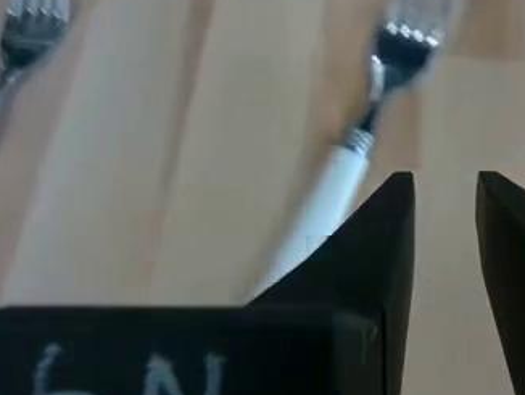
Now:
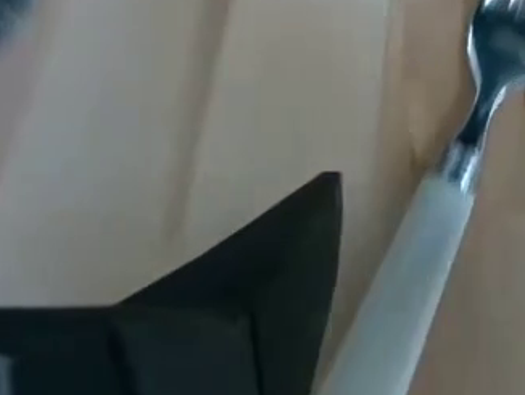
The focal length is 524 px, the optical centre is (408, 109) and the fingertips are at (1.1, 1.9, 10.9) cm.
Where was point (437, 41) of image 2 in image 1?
[349, 52]
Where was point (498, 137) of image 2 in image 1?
[386, 123]
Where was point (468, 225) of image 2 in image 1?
[364, 180]
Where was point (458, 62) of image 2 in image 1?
[362, 69]
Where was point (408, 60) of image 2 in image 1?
[327, 66]
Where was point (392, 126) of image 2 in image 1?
[315, 113]
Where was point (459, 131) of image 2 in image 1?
[361, 120]
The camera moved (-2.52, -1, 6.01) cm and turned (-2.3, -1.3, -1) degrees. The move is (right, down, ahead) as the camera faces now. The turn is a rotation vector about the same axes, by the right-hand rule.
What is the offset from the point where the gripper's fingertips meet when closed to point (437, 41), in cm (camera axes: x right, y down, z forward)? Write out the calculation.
Match in image 1: (349, 52)
Lens distortion: small
Without the rotation = (349, 52) rotated by (2.3, 1.3, 1) degrees = (362, 30)
Disparity in x = 362 - 437 = -75 px
Pixels from centre = 362 - 408 = -46 px
Depth = (focal length × move right - pixels from centre × move ahead) / disparity = (524 × (-2.52) - (-46) × 6.01) / (-75) = (-1320.48 - (-276.46)) / (-75) = -1044.02 / (-75) = 13.9 cm
Right of the camera = (x - centre x) × depth / focal length = (437 - 408) × 13.9 / 524 = 0.8 cm
Down from the camera = (y - centre y) × depth / focal length = (41 - 109) × 13.9 / 524 = -1.8 cm
Offset = (right, down, depth) - fingertips = (0.8, -1.8, 13.9) - (1.1, 1.9, 10.9) = (-0.3, -3.7, 3.0) cm
Between the fingers? no
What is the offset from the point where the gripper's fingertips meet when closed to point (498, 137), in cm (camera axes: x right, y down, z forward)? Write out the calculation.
Match in image 1: (386, 123)
Lens distortion: small
Without the rotation = (386, 123) rotated by (2.3, 1.3, 1) degrees = (398, 102)
Disparity in x = 398 - 498 = -100 px
Pixels from centre = 398 - 408 = -10 px
Depth = (focal length × move right - pixels from centre × move ahead) / disparity = (524 × (-2.52) - (-10) × 6.01) / (-100) = (-1320.48 - (-60.1)) / (-100) = -1260.38 / (-100) = 12.6 cm
Right of the camera = (x - centre x) × depth / focal length = (498 - 408) × 12.6 / 524 = 2.2 cm
Down from the camera = (y - centre y) × depth / focal length = (137 - 109) × 12.6 / 524 = 0.7 cm
Offset = (right, down, depth) - fingertips = (2.2, 0.7, 12.6) - (1.1, 1.9, 10.9) = (1.1, -1.2, 1.7) cm
Between the fingers? no
